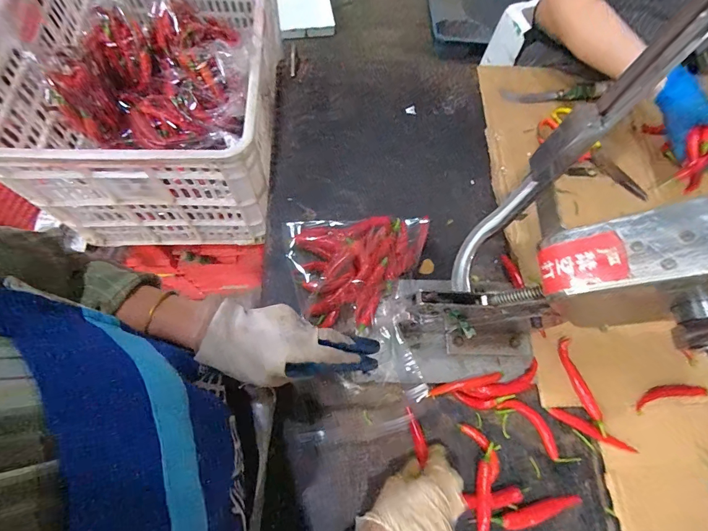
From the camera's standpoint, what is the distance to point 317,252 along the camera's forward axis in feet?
1.807

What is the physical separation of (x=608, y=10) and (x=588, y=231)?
51.4 centimetres

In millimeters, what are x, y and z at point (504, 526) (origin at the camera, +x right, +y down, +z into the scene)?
(188, 326, 457)

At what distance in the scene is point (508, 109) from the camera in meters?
0.671

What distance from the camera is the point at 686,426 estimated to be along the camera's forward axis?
0.514 meters

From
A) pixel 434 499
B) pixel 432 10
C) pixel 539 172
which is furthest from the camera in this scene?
pixel 432 10

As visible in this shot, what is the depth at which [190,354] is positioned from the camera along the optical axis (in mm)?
331

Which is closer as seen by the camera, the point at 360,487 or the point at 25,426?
the point at 25,426

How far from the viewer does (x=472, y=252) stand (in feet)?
1.445

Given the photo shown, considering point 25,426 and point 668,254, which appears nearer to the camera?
point 25,426

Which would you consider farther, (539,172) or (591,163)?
(591,163)

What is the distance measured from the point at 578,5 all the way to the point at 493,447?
68.2 centimetres

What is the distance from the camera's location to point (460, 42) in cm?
161.1

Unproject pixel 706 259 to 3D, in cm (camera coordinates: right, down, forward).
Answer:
(24.1, -0.4, 25.0)

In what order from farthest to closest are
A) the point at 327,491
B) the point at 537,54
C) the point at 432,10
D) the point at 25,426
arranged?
1. the point at 432,10
2. the point at 537,54
3. the point at 327,491
4. the point at 25,426

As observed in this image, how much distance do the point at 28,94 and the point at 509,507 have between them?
890 millimetres

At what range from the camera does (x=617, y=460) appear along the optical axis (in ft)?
1.630

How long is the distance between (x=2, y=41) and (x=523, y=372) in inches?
33.17

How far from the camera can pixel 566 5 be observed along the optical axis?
1.905 ft

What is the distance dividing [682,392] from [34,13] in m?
1.109

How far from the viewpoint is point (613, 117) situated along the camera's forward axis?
10.05 inches

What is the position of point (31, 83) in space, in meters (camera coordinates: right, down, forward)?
(-0.469, -0.265, 0.533)

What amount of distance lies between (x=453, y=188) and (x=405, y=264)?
0.203 meters
